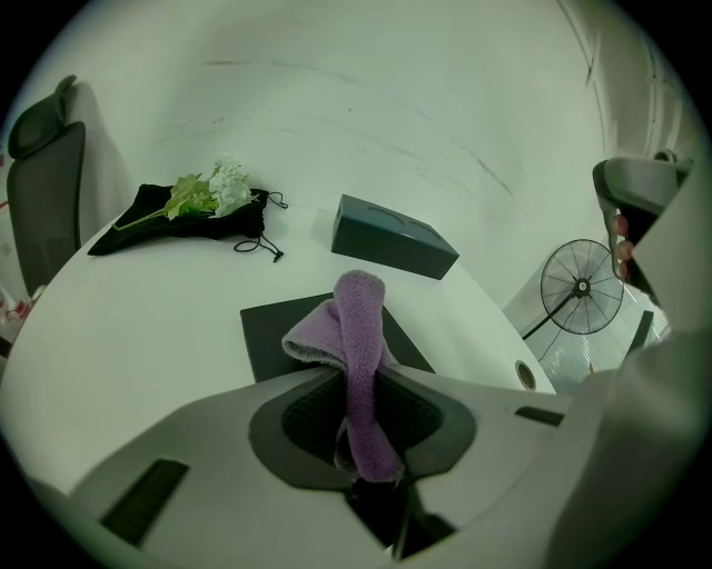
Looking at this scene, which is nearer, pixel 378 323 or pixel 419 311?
pixel 378 323

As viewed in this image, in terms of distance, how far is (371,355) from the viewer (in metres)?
0.094

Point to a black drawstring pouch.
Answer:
(156, 222)

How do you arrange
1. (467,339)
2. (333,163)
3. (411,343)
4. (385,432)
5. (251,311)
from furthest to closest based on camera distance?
1. (333,163)
2. (467,339)
3. (411,343)
4. (251,311)
5. (385,432)

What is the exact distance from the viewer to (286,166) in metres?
0.315

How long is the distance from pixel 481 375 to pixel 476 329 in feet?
0.315

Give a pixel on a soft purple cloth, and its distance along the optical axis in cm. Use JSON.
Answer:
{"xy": [359, 322], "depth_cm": 9.9}

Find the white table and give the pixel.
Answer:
(134, 322)

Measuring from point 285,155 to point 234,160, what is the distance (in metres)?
0.127

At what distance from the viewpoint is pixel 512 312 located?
61.81 inches

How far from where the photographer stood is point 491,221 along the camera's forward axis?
0.581m

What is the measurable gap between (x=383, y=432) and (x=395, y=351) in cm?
8.0

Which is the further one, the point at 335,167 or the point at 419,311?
the point at 335,167

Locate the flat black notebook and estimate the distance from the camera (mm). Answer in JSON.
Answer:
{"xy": [275, 332], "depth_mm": 134}

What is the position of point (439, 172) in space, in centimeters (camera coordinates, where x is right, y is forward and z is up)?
(23.8, 40.5, 32.5)

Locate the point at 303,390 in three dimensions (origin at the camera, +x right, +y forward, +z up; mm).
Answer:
(-24, 66, -47)

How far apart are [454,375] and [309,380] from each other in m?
0.185

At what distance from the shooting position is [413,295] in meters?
0.270

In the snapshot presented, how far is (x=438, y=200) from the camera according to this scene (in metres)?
0.468

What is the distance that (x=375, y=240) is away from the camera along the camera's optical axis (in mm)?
272

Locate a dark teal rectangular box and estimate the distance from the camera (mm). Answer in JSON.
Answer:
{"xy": [394, 236], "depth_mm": 269}

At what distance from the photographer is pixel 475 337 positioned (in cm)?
24.2
